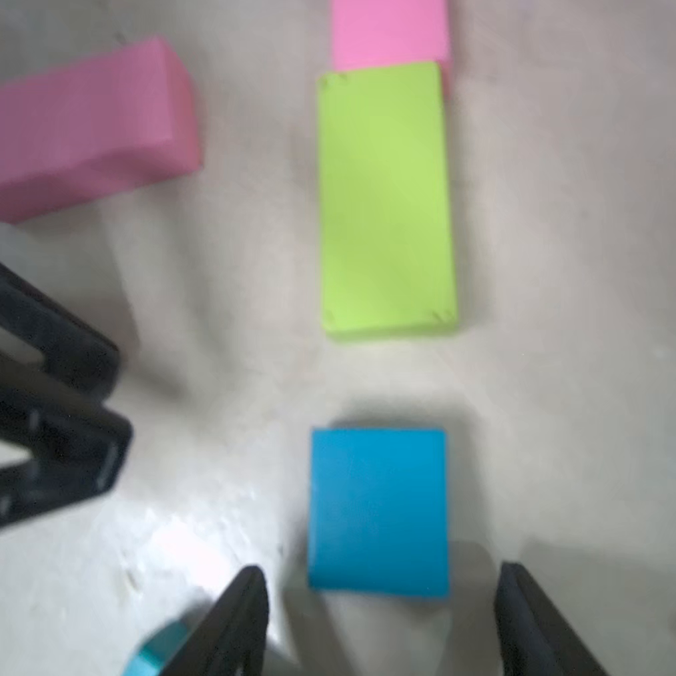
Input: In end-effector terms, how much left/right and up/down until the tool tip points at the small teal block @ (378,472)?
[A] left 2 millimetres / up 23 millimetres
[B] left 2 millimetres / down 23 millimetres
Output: A
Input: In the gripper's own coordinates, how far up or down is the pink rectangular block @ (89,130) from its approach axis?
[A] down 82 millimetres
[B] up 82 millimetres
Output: B
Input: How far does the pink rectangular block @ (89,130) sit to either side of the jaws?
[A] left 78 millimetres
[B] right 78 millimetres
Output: A
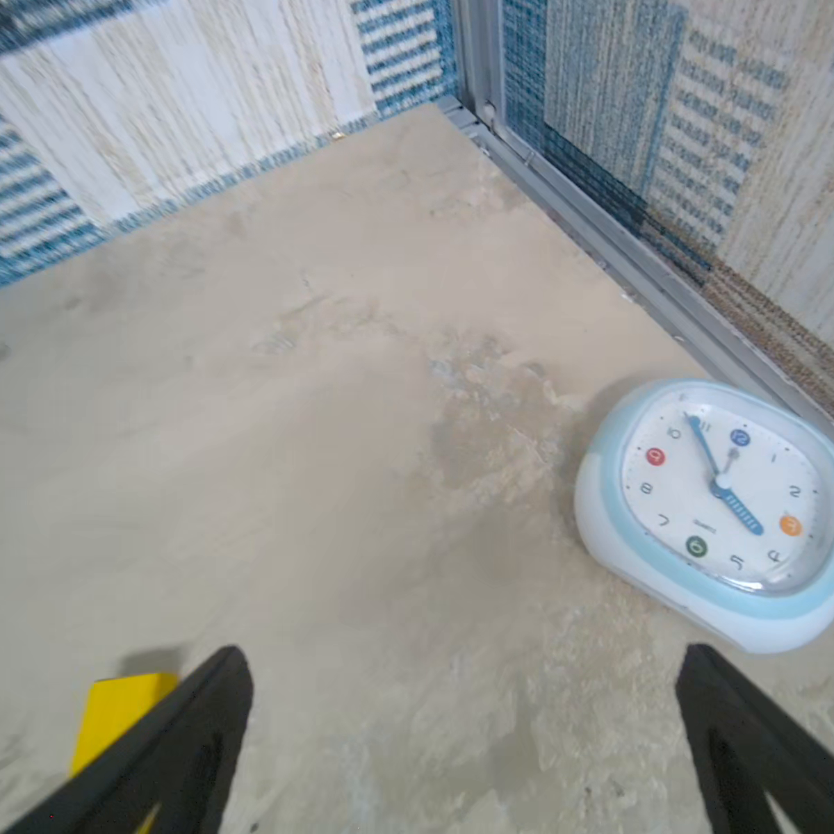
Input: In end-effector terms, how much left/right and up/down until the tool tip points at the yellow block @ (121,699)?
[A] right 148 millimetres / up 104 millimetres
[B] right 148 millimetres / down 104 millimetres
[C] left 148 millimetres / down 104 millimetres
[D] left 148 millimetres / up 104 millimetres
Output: C
